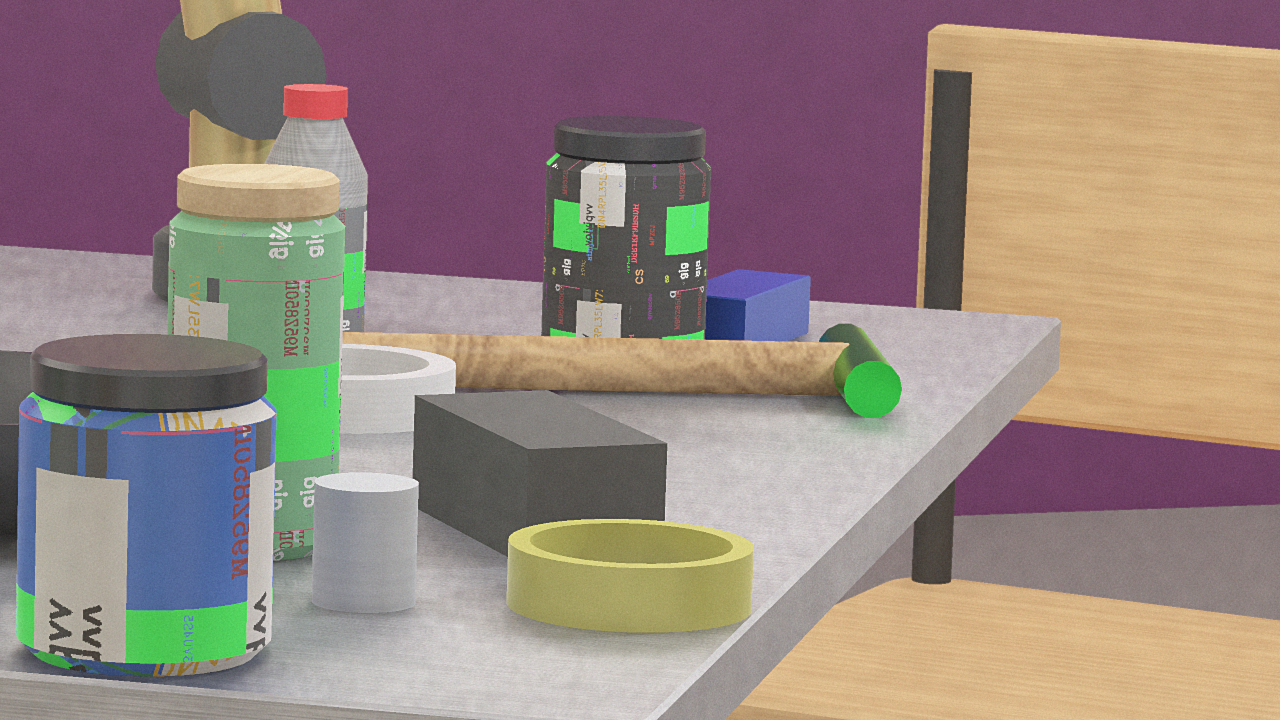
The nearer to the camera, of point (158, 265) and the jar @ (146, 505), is the jar @ (146, 505).
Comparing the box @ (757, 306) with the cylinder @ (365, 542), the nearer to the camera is the cylinder.
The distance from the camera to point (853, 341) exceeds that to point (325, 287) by 43 centimetres.
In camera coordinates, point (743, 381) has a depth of 232 centimetres.
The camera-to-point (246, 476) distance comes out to 172 centimetres.
